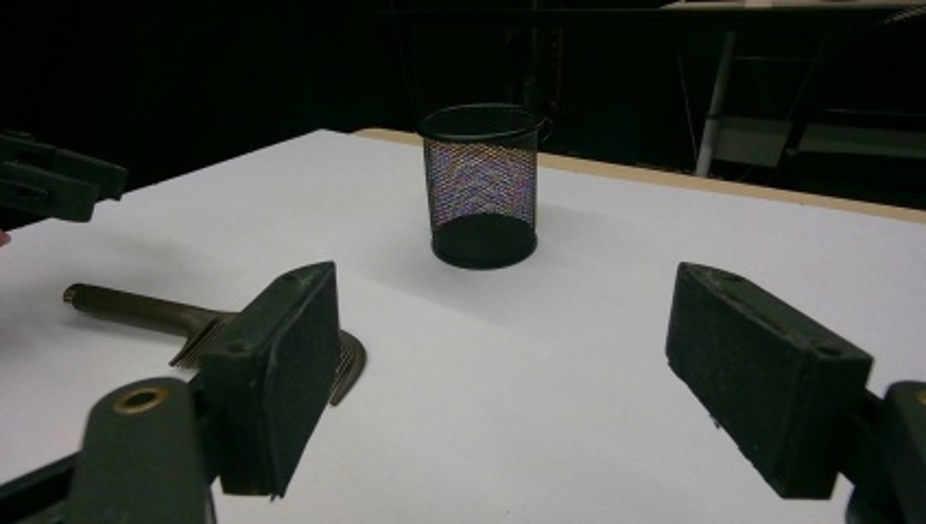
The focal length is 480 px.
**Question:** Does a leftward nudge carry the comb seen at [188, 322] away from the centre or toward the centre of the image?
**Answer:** away from the centre

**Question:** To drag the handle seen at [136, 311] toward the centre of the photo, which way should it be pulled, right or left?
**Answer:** right

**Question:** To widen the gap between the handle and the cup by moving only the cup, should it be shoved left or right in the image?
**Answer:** right

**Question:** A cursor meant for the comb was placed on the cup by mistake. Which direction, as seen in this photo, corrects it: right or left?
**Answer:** left

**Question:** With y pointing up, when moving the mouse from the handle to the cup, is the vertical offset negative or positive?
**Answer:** positive

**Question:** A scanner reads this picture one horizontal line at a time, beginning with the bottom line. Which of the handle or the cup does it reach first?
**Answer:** the handle

